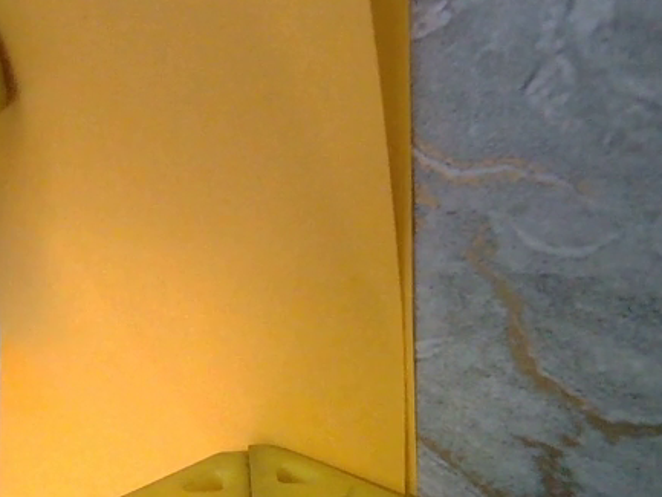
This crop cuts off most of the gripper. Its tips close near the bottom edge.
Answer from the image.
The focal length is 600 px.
**Question:** Vertical misalignment, gripper frame, to the orange-yellow paper located at <184, 187>: how much and which way (meters)? Return JSON. Count down as positive.
**Answer:** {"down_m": -0.044}

**Question:** What is the projected distance from the fingertips to the orange-yellow paper located at <184, 187> along the approach direction (meters)? Return JSON.
**Answer:** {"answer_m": 0.012}

